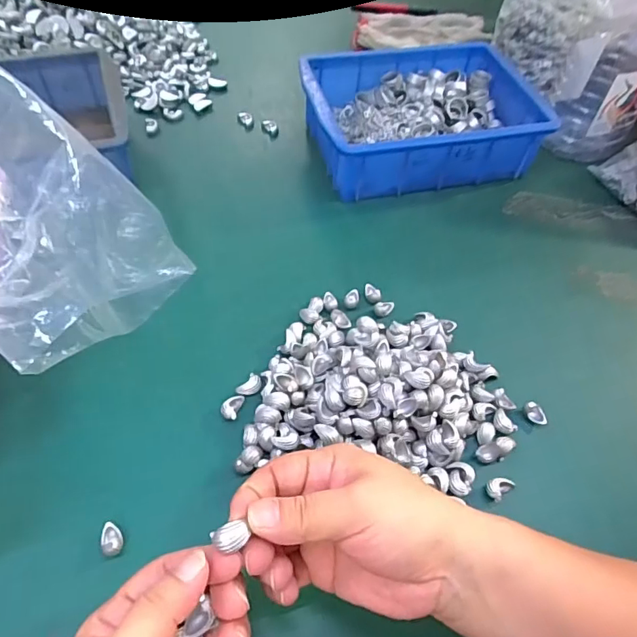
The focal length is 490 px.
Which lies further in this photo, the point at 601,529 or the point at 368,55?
the point at 368,55

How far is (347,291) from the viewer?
43.7 cm

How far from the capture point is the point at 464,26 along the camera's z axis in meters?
0.72

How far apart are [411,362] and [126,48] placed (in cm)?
54.8

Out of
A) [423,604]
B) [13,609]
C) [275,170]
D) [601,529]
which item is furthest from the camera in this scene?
[275,170]

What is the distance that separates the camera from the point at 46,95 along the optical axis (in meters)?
0.54

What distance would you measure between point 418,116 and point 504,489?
1.288ft

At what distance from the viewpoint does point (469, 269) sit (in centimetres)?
48.6

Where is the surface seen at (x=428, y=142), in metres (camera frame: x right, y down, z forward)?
(0.109, -0.174, 0.485)

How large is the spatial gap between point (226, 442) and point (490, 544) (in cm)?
19.2

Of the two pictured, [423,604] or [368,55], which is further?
[368,55]

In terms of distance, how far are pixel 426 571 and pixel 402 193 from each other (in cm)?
38.8

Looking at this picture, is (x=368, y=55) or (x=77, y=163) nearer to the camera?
(x=77, y=163)

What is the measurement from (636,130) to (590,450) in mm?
421

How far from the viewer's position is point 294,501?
0.23 m

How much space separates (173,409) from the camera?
367mm

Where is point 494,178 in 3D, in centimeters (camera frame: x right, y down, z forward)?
(19.2, -15.3, 53.6)

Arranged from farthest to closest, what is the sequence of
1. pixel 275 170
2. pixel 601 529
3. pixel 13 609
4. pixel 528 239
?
pixel 275 170 → pixel 528 239 → pixel 601 529 → pixel 13 609

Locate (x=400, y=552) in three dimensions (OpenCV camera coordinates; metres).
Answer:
(0.037, 0.105, 0.219)

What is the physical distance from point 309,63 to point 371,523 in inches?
19.61

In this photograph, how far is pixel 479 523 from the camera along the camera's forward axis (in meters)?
0.23

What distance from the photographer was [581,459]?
0.37 meters

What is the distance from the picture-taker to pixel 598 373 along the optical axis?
0.41 metres
